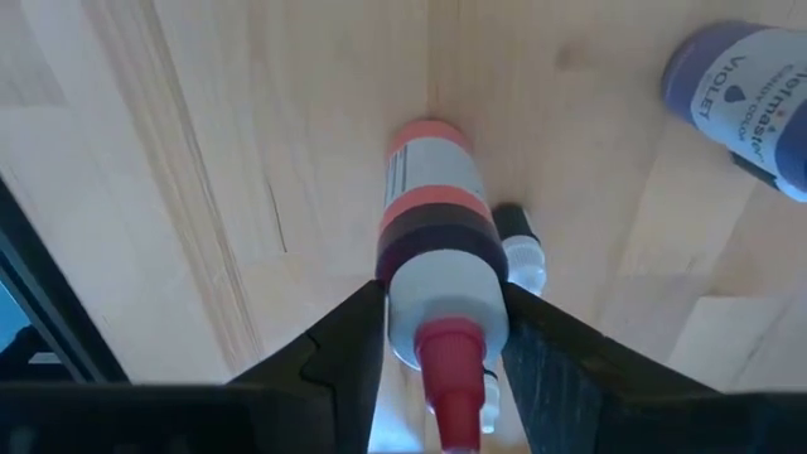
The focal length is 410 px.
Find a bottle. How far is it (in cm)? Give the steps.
Pixel: (441, 265)
Edge pixels: (385, 285), (499, 285)
Size in the image = 499 - 385 = 114 px
Real size ≈ 2.6 cm
Depth = focal length · real size / size in the image = 410 · 2.6 / 114 = 9.4 cm
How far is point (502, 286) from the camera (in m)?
0.093
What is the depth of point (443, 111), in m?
0.156
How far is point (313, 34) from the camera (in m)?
0.142
